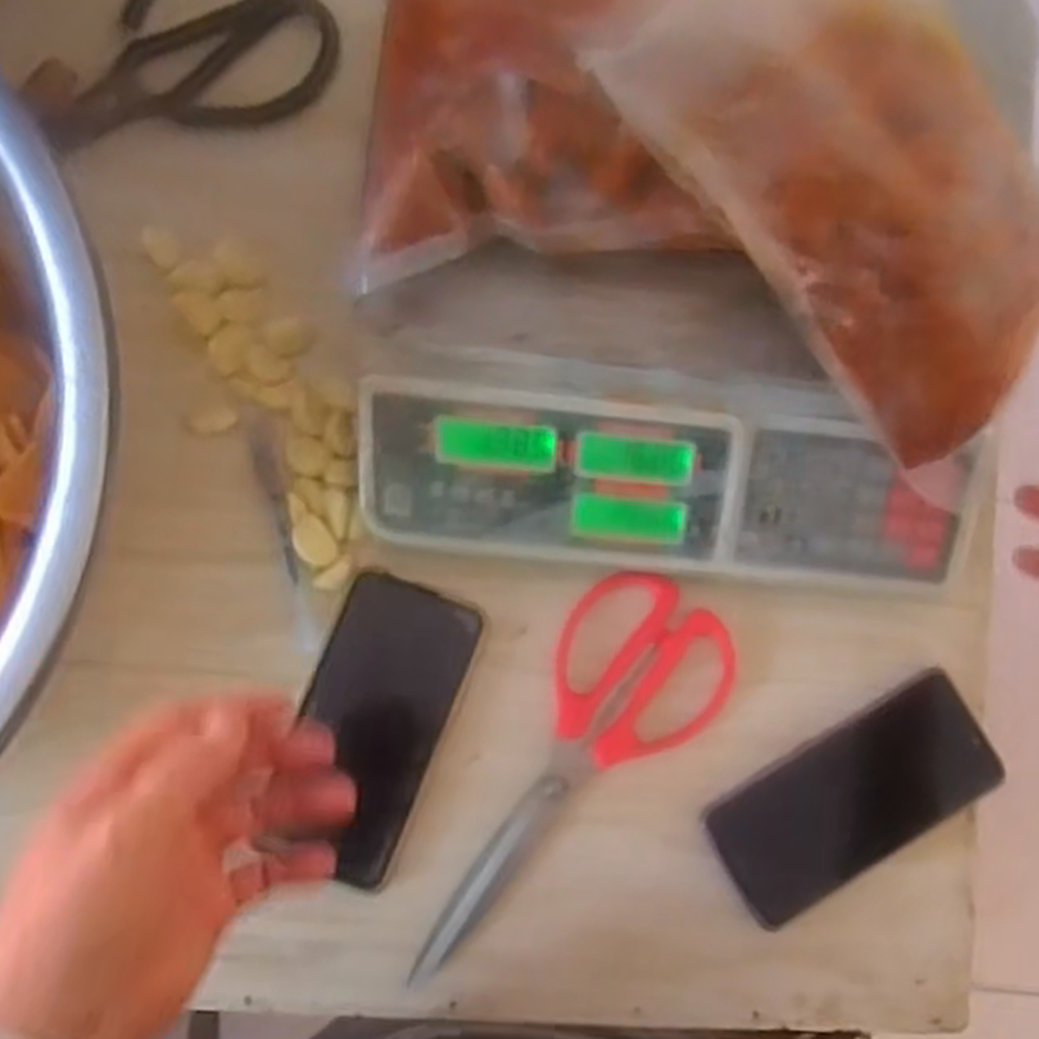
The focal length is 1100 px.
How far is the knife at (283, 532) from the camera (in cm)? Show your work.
Edges: (256, 417), (312, 654)
Real size across the view ≈ 13.3 cm
Size in pixels = √((312 − 256)² + (654 − 417)²) = 244 px
Depth = focal length × real size / size in pixels = 1100 × 13.3 / 244 = 60.0 cm
